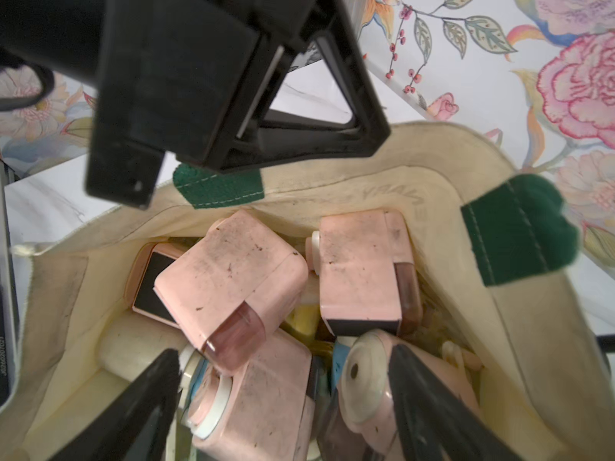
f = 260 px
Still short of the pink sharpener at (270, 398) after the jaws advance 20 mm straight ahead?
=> yes
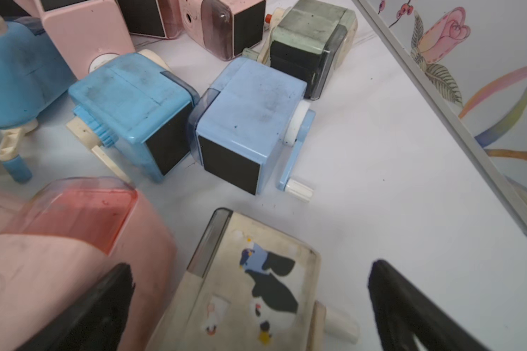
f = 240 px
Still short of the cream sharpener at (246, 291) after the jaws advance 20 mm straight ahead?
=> no
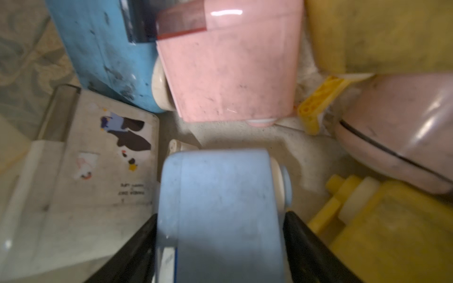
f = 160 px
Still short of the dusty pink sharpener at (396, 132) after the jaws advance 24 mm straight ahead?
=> no
